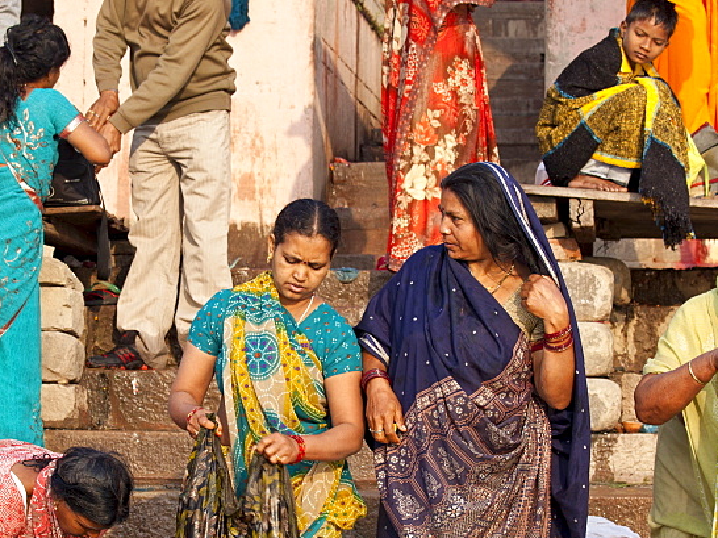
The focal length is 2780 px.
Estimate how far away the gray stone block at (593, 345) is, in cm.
1432.0
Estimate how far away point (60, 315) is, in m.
14.781
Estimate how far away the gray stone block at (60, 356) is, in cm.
1460.9
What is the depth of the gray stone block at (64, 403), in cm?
1460.2
